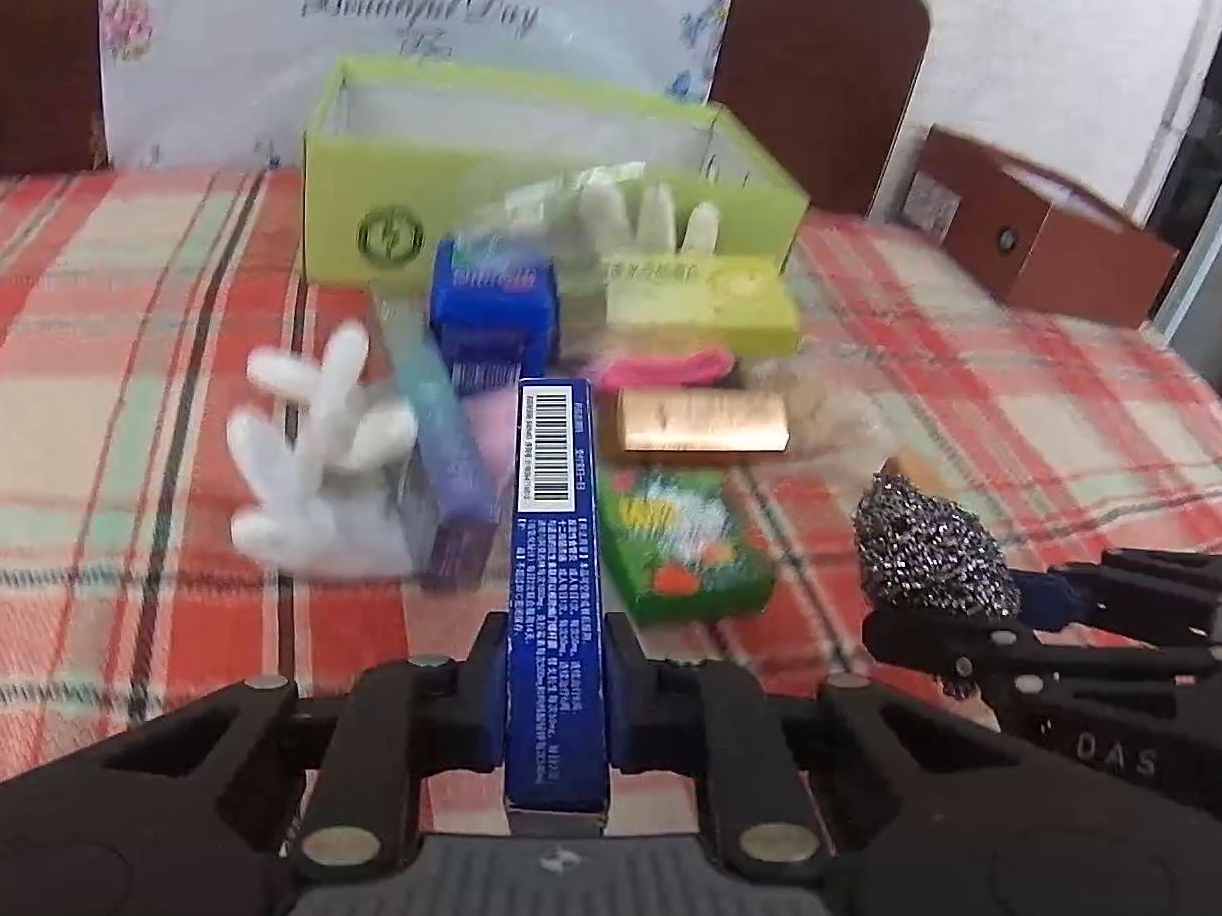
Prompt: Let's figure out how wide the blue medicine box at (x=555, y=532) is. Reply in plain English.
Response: 1.7 centimeters

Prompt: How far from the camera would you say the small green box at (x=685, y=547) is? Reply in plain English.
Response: Its depth is about 26.8 centimeters.

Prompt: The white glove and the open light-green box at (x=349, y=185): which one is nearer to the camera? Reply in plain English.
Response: That's the white glove.

